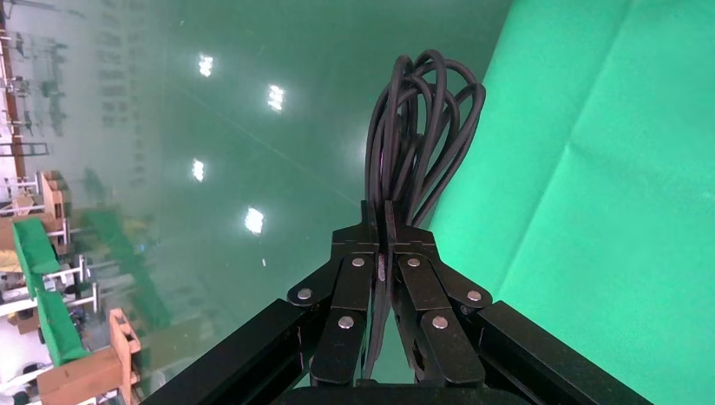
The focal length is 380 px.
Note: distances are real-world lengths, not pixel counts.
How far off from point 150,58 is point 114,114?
38.2 centimetres

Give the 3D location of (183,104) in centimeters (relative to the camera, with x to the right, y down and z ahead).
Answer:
(-43.9, -24.7, 95.2)

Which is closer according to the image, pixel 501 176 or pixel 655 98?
pixel 655 98

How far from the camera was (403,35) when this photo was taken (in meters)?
0.504

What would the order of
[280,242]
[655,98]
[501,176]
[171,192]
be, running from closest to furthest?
[655,98], [501,176], [280,242], [171,192]

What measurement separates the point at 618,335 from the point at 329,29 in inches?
21.84

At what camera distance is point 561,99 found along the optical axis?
0.396m

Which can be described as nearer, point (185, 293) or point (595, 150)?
point (595, 150)

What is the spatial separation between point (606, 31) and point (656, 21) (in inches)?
1.50

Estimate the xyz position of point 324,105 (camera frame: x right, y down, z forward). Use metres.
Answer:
(-0.053, -0.159, 0.619)

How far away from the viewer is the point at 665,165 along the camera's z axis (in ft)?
1.142

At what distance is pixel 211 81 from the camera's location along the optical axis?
84.3cm

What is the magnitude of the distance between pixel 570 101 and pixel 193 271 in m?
1.028

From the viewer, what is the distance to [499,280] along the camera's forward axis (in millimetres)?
474

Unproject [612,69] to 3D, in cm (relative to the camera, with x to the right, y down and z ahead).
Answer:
(24.7, -12.9, 36.3)

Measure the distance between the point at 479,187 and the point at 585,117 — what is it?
0.452 feet

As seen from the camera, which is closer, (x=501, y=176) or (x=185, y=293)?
(x=501, y=176)

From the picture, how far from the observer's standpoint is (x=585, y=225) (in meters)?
0.400

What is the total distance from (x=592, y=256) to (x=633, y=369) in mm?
125

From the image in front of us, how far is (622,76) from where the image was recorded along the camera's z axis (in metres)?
0.359

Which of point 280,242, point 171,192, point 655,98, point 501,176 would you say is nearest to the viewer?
point 655,98

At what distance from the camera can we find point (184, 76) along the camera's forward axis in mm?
922

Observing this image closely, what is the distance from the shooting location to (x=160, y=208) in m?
1.168
